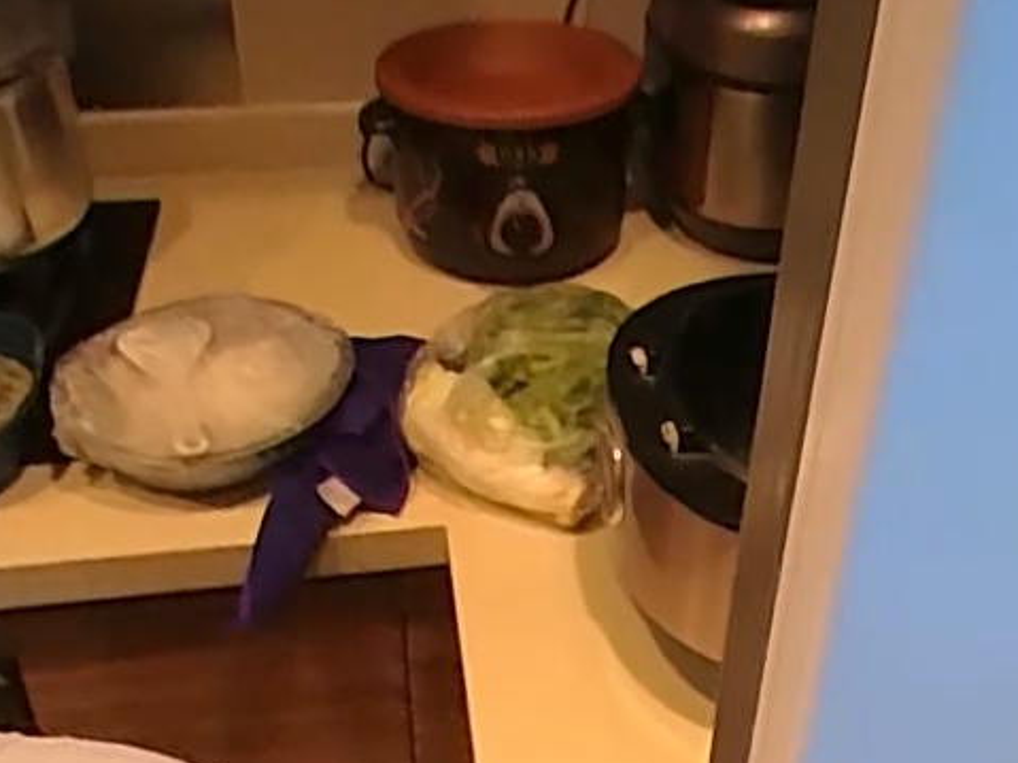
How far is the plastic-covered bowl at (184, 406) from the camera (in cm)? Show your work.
Edge pixels: (50, 381), (350, 381)
Real size ≈ 22.4 cm
Apparent size = 350 − 50 = 300 px
Focal length ≈ 1210 px
Distance from the camera = focal length × real size ÷ apparent size = 1210 × 22.4 ÷ 300 = 90.3 cm
